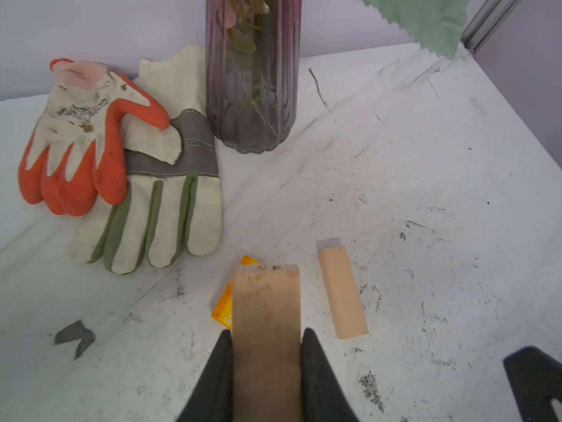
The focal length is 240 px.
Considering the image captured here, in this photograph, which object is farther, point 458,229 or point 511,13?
point 511,13

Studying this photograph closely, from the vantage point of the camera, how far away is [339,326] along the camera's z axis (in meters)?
0.217

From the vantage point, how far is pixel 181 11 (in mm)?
281

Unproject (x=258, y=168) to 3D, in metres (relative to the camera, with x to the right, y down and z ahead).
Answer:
(-0.027, -0.047, 0.282)

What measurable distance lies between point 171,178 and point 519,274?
38.3cm

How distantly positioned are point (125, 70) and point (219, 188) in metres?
0.215

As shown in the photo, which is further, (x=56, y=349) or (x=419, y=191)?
(x=419, y=191)

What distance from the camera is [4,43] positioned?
250mm

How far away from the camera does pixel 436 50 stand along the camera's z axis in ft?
0.429

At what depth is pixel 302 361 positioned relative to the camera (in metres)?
0.075

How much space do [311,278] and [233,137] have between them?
160 millimetres

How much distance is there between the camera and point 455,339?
24.0 cm

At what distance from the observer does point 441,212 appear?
0.291 metres

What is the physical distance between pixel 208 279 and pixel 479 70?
49.6 cm

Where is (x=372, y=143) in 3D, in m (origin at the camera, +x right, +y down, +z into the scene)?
(0.116, -0.081, 0.315)

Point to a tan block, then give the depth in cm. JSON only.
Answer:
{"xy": [265, 292], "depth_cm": 8.4}

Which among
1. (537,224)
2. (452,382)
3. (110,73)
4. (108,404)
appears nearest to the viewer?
(108,404)

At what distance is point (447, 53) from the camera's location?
0.438 ft

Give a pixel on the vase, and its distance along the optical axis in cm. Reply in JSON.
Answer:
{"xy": [252, 88], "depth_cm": 22.0}
